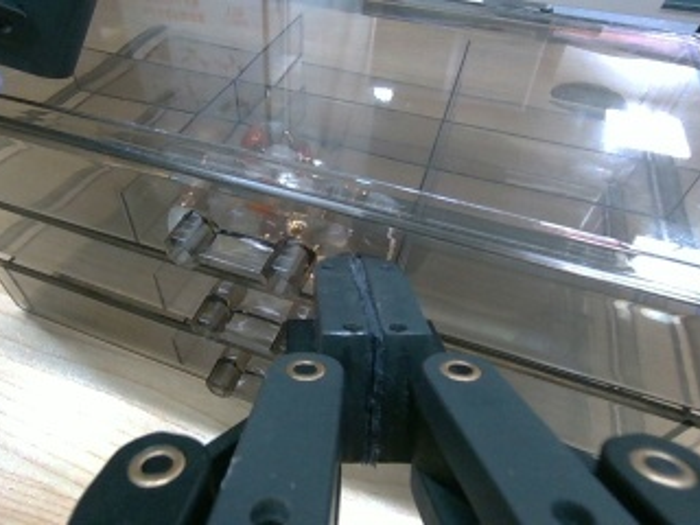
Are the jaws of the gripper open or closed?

Closed together

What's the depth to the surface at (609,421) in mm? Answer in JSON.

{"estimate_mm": 107}

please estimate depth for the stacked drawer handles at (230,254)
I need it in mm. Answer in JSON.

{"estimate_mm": 117}

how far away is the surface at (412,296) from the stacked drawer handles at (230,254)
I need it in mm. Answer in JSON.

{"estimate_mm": 52}

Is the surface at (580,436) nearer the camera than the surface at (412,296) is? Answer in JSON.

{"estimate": false}

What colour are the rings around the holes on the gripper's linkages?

Brass or gold

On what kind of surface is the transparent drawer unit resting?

The transparent drawer unit is resting on a light wood-grain surface.

